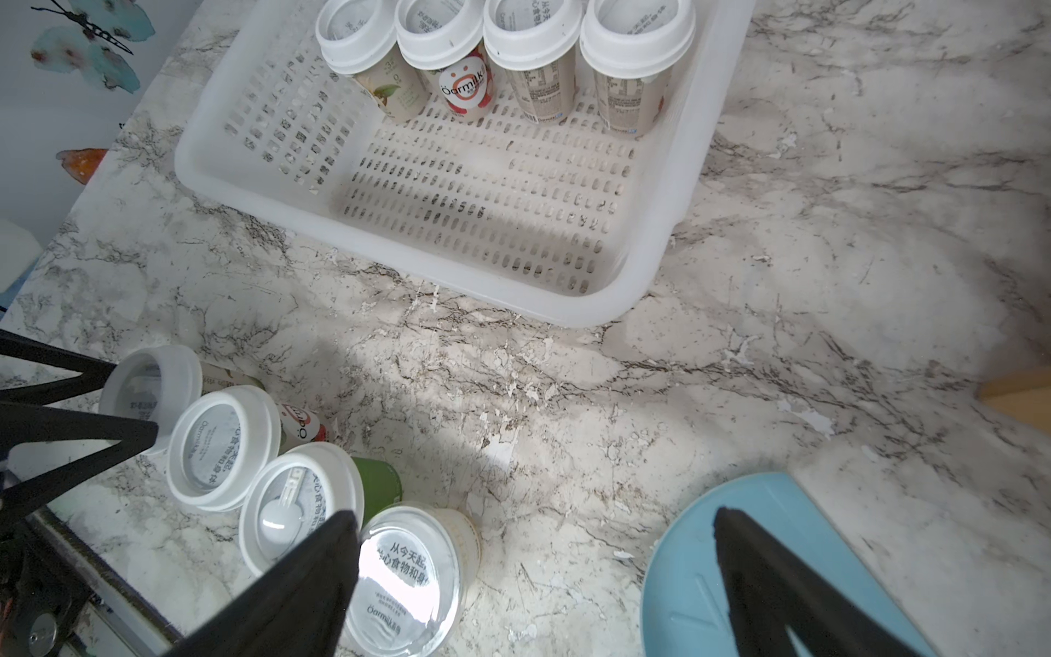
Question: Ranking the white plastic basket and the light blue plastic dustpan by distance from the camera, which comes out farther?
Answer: the white plastic basket

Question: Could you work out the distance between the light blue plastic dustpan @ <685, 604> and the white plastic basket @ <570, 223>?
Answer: 247 millimetres

